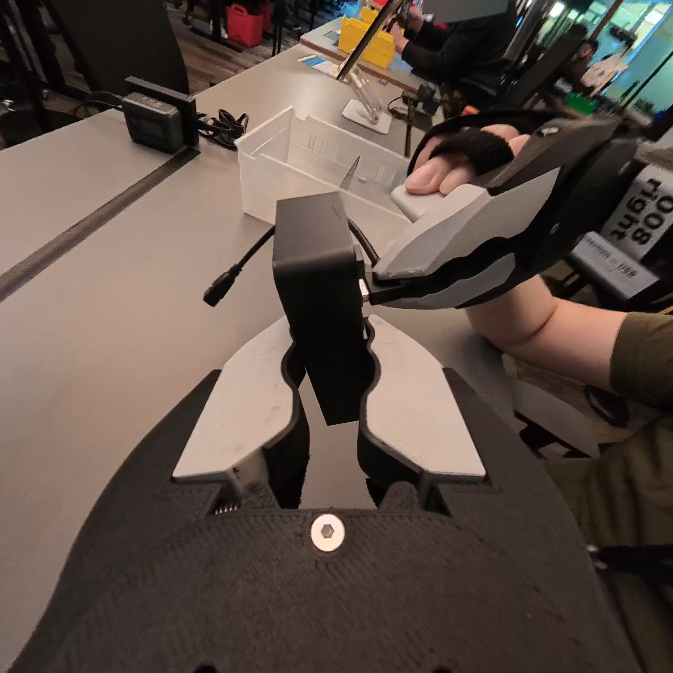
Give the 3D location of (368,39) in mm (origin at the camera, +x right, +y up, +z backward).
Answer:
(88, 803, -764)

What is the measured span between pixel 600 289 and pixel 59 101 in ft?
9.028

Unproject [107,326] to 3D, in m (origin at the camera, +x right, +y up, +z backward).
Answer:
(-0.232, 0.010, -0.287)

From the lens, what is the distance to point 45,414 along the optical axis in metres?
0.231

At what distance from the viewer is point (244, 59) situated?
3.061m

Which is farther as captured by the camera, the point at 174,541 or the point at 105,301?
the point at 105,301

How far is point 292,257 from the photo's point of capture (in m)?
0.079

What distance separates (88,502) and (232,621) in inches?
9.83

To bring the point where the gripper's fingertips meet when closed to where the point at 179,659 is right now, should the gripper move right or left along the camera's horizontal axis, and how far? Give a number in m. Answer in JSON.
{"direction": "left", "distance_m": 0.021}

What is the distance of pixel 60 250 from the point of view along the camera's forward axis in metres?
0.321

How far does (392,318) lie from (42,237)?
17.20 inches

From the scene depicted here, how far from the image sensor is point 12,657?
16.1cm

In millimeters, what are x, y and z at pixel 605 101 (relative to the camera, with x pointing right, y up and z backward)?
(3531, 3085, -3701)

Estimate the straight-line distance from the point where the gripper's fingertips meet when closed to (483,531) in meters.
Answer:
0.105

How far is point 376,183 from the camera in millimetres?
550

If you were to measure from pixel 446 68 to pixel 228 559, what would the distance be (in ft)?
7.004

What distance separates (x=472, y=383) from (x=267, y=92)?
101.9 centimetres

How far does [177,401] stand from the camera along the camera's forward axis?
0.265 metres

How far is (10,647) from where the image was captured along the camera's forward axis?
0.163 meters

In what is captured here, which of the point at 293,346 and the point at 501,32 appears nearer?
the point at 293,346

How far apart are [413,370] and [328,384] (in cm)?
3.8

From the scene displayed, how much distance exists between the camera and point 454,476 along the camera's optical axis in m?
0.063

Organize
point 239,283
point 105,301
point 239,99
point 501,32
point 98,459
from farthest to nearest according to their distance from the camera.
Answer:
point 501,32 → point 239,99 → point 239,283 → point 105,301 → point 98,459

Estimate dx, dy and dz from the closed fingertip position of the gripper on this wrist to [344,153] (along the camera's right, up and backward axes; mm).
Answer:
(16, 332, -382)

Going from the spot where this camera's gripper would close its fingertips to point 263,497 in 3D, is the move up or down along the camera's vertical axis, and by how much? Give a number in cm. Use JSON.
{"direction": "down", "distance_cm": 4.2}

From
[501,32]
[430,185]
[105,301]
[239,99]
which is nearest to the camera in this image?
[430,185]
